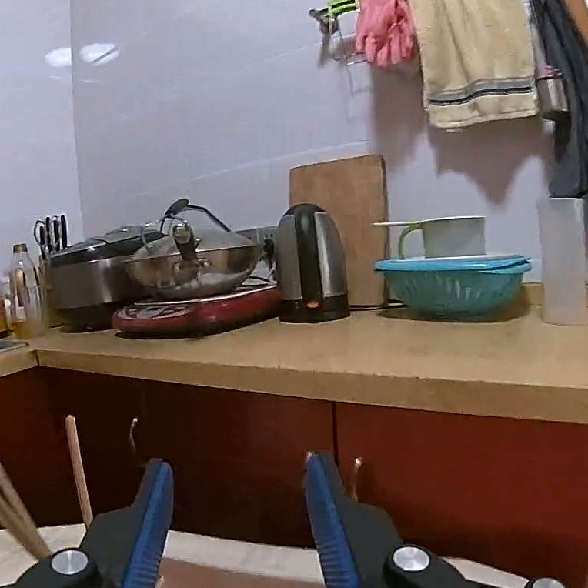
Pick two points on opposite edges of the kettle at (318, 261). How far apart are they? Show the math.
Physical size ≈ 13.2 cm
Opposite edges: (276, 265), (344, 259)
Size in the image = √((344 - 276)² + (265 - 259)²) = 68 px
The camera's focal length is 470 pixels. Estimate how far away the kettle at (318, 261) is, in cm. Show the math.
Depth = focal length × physical size / size in the image = 470 × 13.2 / 68 = 91.2 cm
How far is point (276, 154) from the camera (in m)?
1.148
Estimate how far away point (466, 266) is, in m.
0.680
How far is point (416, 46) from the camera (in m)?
0.788
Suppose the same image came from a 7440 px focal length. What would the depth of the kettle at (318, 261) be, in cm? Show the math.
Depth = focal length × physical size / size in the image = 7440 × 13.2 / 68 = 1444.2 cm
